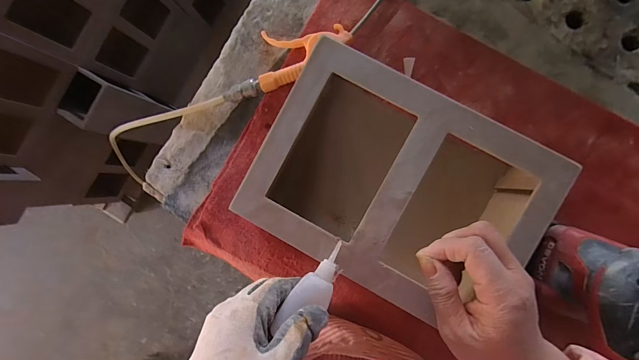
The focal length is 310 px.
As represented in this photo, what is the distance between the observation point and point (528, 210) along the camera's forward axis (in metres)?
0.29

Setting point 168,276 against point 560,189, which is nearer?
point 560,189

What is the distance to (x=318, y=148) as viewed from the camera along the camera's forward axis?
0.42 m

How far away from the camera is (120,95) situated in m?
0.79

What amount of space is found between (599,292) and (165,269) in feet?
4.30

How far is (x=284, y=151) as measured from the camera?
12.23 inches

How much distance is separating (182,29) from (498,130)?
98.0 centimetres

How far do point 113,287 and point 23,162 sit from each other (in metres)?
0.70

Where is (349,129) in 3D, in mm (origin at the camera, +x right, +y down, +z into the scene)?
(39, -66, 412)

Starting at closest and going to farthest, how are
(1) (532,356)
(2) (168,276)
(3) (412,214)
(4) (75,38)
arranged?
1. (1) (532,356)
2. (3) (412,214)
3. (4) (75,38)
4. (2) (168,276)

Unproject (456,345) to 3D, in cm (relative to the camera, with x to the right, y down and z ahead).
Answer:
(10.6, 12.8, 24.1)

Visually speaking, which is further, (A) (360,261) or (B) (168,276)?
(B) (168,276)

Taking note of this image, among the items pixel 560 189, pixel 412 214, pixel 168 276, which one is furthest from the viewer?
pixel 168 276

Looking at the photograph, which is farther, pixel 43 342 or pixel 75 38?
pixel 43 342

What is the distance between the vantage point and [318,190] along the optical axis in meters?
0.42

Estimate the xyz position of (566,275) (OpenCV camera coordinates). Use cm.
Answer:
(27.2, 10.4, 34.3)

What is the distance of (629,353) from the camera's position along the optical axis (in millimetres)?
280

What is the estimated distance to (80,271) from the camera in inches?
48.58

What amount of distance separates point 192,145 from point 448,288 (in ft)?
1.24

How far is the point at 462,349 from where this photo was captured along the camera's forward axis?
23.9 cm

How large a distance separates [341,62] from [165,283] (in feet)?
4.13

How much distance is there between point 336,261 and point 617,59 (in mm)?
451

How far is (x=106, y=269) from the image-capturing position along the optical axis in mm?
1234
